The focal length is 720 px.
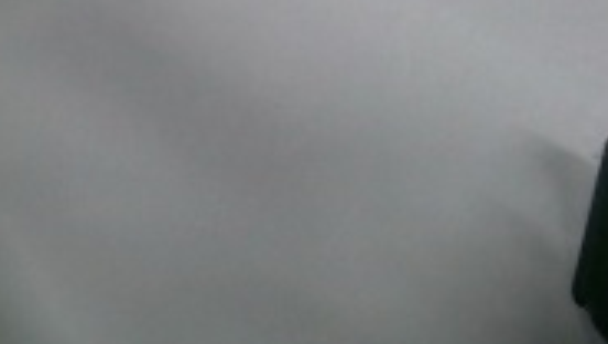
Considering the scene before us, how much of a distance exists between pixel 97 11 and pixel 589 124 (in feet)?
0.27

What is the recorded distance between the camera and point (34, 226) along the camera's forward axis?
0.10 m

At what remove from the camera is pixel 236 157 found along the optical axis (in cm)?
11.4

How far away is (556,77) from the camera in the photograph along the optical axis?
0.13m

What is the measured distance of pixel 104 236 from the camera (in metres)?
0.11

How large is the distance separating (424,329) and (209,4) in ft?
0.20

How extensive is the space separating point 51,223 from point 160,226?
0.66 inches

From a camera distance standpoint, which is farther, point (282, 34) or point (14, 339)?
point (282, 34)

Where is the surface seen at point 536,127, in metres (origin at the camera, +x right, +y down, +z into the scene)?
(0.036, -0.008, 0.125)

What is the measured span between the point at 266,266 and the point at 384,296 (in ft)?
0.06

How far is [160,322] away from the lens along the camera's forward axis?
0.10 meters

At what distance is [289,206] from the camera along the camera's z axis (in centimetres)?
11.3

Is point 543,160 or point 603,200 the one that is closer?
point 603,200

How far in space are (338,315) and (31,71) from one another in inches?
2.43

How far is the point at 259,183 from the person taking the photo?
0.373 feet

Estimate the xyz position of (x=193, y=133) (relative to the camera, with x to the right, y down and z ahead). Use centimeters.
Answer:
(-1.8, -0.6, 11.4)

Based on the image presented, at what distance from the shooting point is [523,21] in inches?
5.18

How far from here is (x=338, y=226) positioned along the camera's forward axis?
4.48 inches

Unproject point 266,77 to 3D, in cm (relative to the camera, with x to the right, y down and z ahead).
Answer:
(-0.7, -1.6, 11.9)

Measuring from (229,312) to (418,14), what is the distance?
0.06 metres

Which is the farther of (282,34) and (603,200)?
(282,34)
